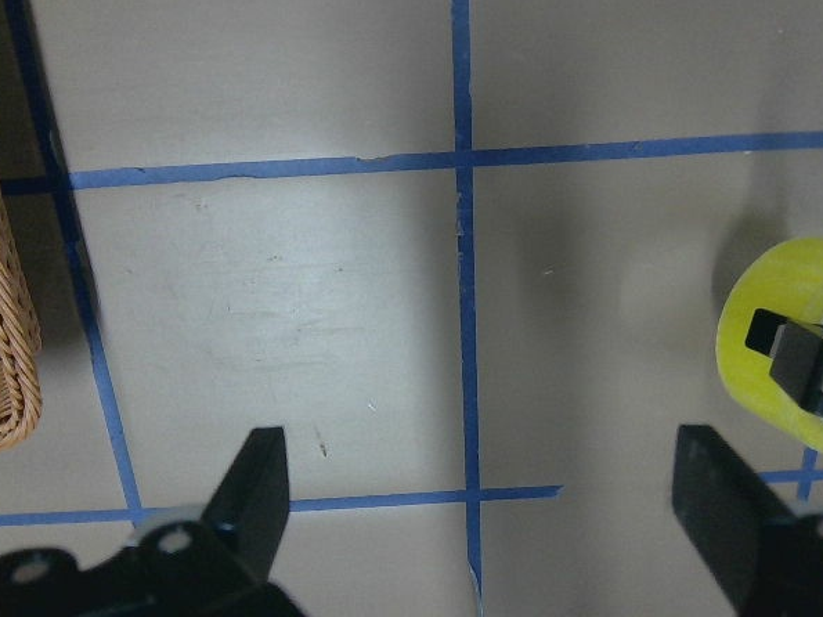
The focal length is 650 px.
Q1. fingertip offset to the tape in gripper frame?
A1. right by 0.178 m, then up by 0.004 m, then forward by 0.187 m

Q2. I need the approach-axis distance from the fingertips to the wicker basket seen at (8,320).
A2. 0.167 m

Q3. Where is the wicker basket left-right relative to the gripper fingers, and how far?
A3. left by 0.233 m

